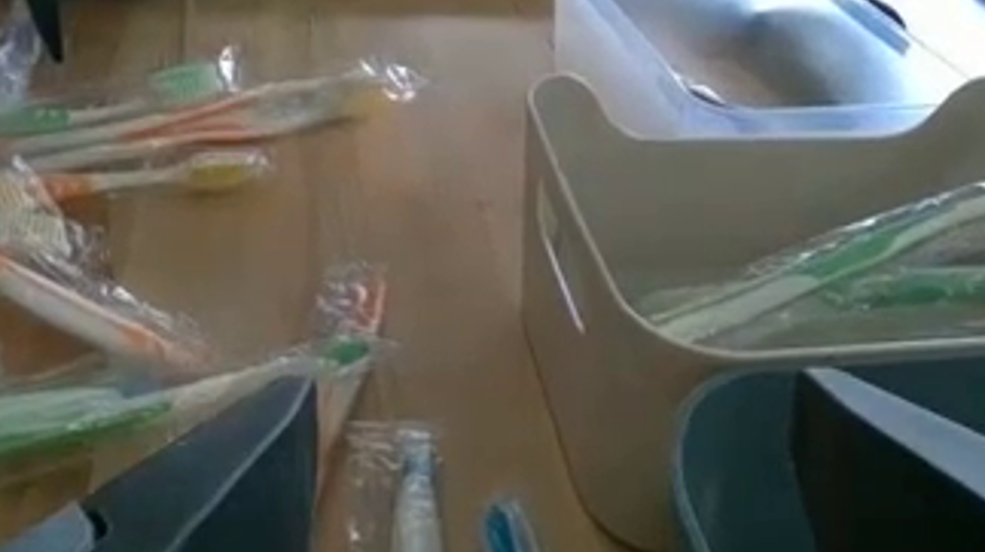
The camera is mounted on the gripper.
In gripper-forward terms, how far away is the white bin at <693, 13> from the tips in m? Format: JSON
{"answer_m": 0.431}
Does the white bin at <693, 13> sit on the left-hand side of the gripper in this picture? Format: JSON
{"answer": false}
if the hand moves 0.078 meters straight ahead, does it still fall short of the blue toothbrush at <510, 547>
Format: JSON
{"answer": true}
